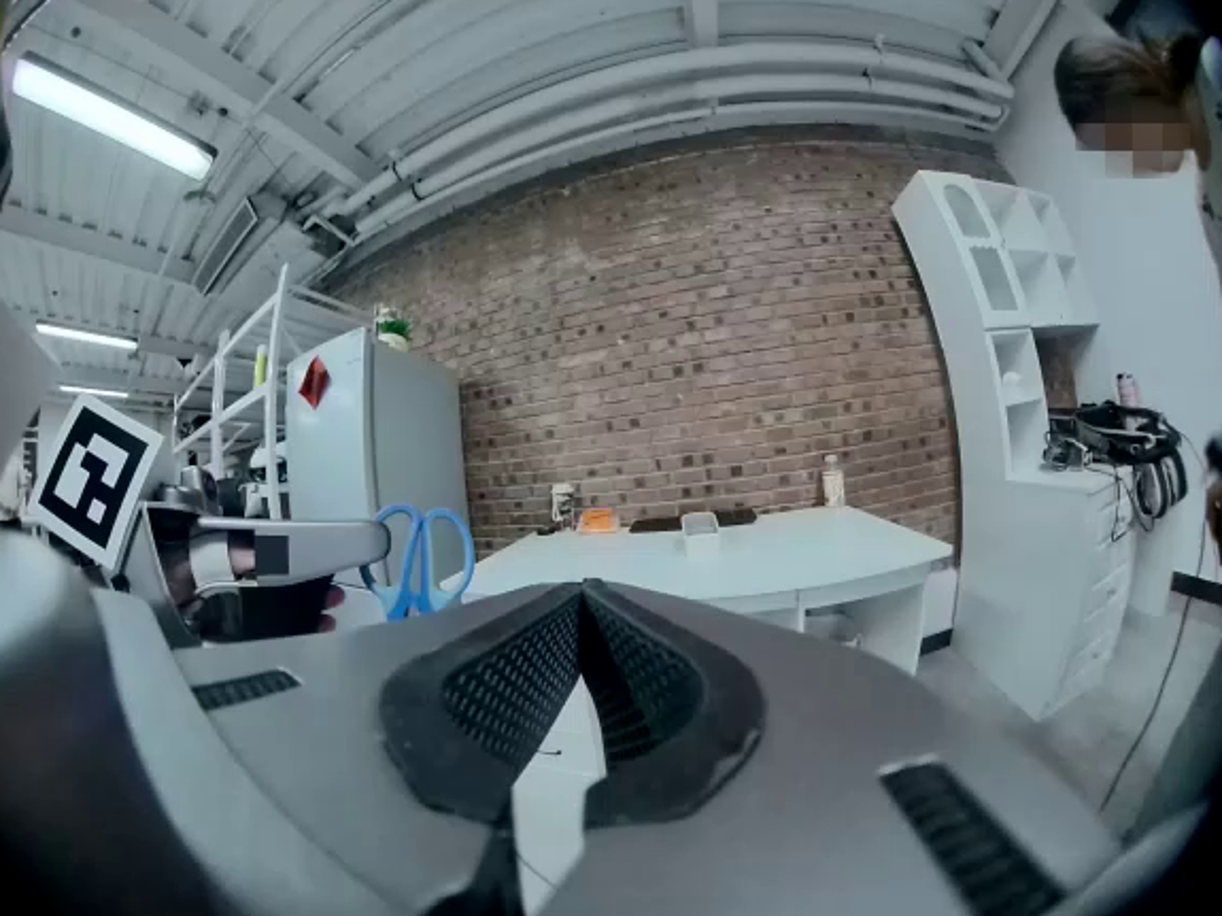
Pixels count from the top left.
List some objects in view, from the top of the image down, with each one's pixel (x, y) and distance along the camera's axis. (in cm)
green potted plant: [392, 330]; 109.9 cm
white refrigerator: [385, 430]; 97.4 cm
clear bottle: [832, 472]; 93.8 cm
black tray: [732, 517]; 100.0 cm
orange object: [596, 519]; 116.9 cm
white plastic container: [700, 530]; 82.9 cm

